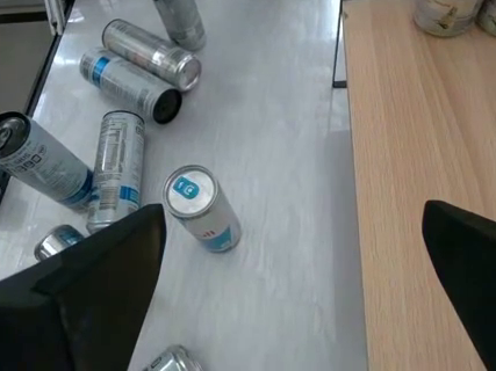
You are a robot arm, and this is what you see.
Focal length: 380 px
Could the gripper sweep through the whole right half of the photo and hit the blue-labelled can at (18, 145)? No.
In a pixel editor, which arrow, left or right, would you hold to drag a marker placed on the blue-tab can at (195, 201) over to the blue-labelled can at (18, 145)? Left.
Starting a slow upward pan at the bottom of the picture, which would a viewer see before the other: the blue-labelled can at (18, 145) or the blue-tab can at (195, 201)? The blue-tab can.
